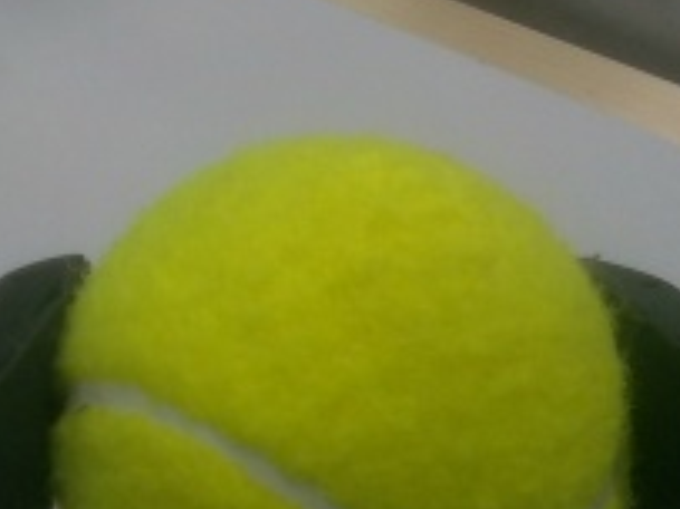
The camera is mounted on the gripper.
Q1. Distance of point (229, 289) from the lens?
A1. 7.0 cm

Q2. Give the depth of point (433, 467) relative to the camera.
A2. 6.7 cm

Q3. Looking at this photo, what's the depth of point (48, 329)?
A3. 7.7 cm

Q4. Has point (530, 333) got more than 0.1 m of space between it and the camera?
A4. no

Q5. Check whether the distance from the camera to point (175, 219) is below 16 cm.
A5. yes

